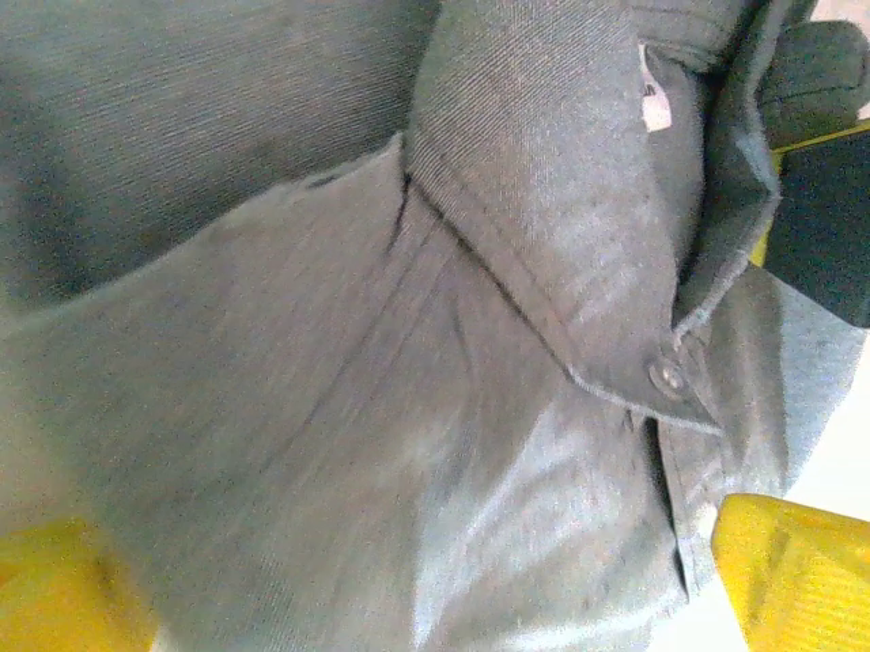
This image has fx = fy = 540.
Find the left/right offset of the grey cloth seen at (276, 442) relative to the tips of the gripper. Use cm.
About 2.8 cm left.
